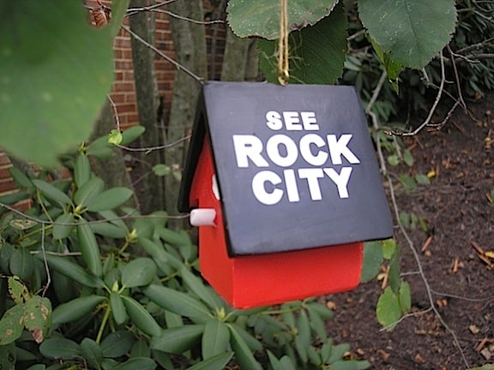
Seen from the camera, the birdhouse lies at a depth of 0.568 m.
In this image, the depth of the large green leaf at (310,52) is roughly 0.618 m.
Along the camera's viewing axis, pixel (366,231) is 0.590 m out.
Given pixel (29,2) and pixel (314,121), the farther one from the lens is pixel (314,121).
